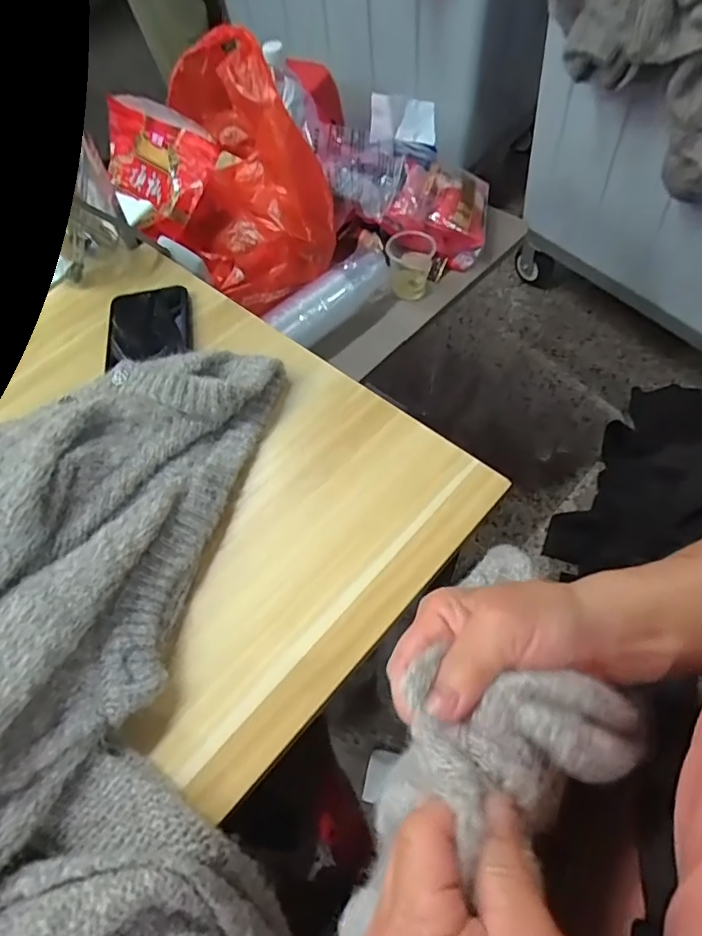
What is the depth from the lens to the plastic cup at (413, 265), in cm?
77.5
